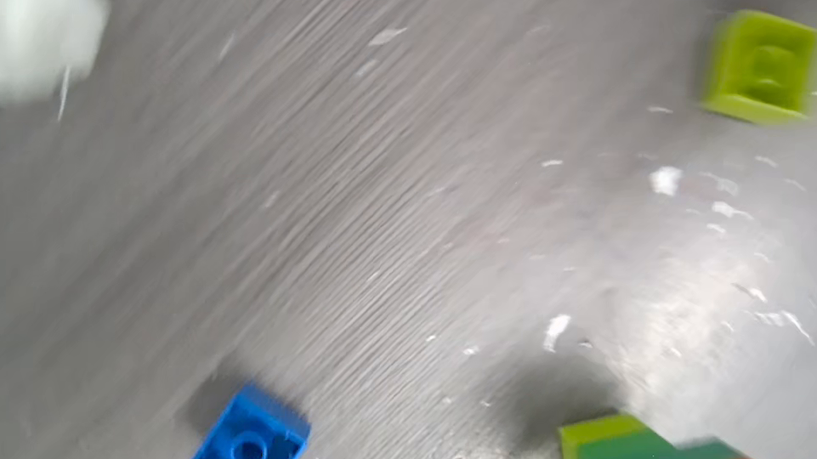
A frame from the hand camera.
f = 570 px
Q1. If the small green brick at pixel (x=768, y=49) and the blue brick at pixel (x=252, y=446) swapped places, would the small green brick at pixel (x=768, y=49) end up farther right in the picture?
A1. no

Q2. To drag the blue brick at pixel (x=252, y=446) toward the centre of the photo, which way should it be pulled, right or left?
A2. right

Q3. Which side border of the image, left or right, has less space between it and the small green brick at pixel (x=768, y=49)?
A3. right

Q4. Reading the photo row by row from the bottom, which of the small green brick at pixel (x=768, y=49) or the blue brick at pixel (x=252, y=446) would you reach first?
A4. the blue brick

